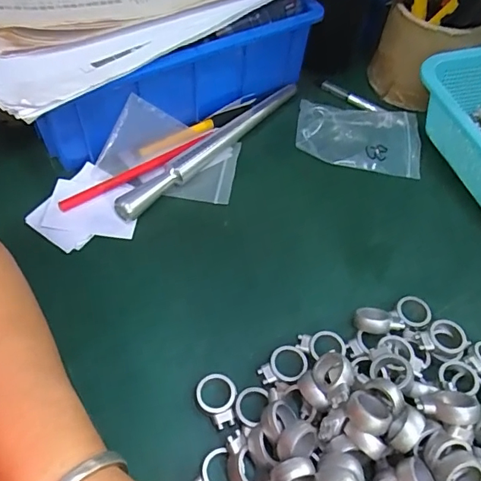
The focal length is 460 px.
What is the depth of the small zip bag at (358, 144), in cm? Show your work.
Endpoints: (296, 128), (421, 146)
Physical span ~ 12.6 cm
Span in pixels = sqrt((421 - 296)**2 + (146 - 128)**2) = 126 px
Depth = focal length * physical span / span in pixels = 460 * 12.6 / 126 = 46.0 cm
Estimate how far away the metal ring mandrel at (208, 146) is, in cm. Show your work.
Endpoints: (117, 214), (296, 90)
Physical span ~ 20.7 cm
Span in pixels = sqrt((296 - 117)**2 + (214 - 90)**2) = 218 px
Depth = focal length * physical span / span in pixels = 460 * 20.7 / 218 = 43.7 cm
